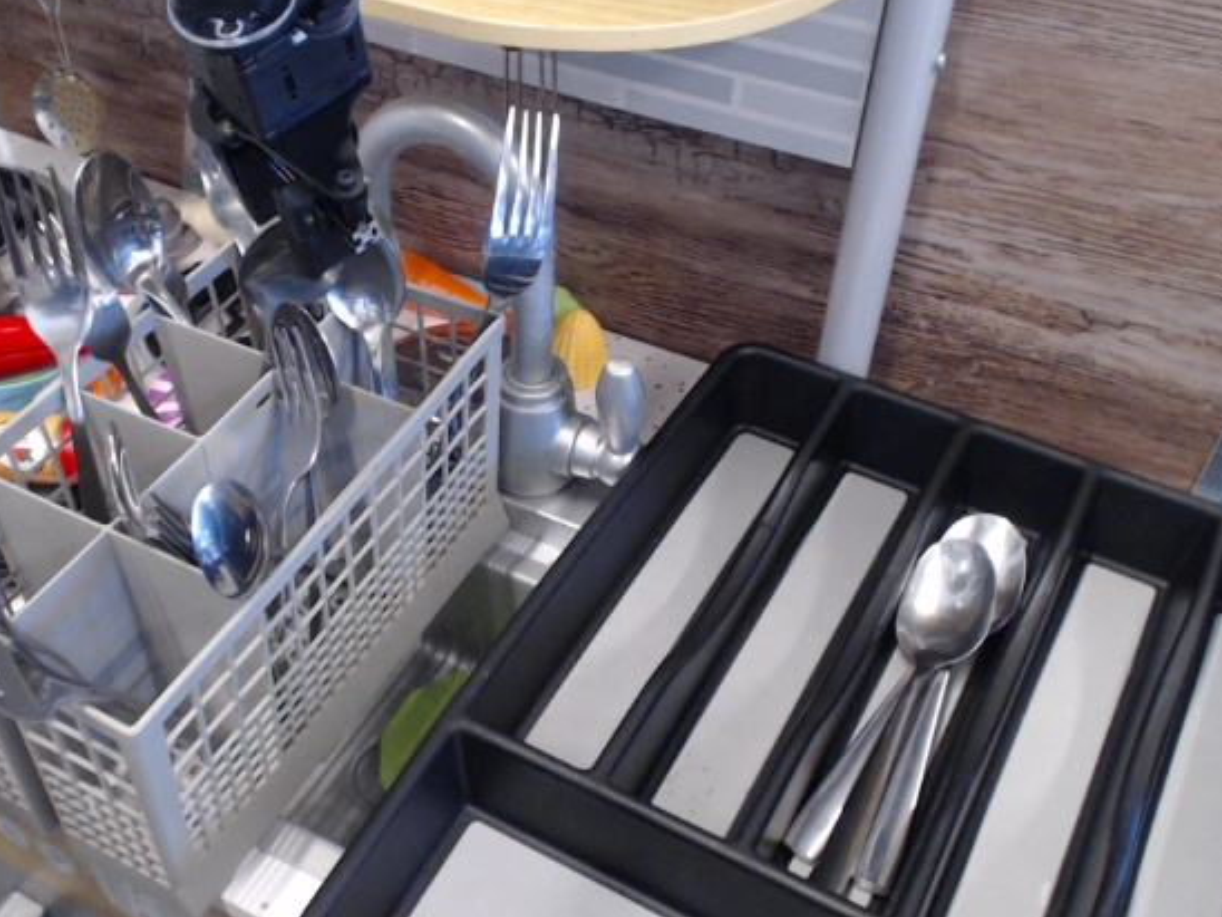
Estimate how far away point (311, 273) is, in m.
0.499
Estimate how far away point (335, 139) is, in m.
0.453
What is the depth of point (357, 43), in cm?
45.0
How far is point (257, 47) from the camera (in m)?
0.416
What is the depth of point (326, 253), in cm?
50.1
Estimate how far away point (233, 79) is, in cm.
43.8
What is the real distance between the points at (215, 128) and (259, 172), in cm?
3.4
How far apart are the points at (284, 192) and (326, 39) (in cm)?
5.3
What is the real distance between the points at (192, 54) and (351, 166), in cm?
7.8
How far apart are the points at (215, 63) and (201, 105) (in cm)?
4.1
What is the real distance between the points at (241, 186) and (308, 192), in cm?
6.3
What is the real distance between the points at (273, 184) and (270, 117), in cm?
7.7
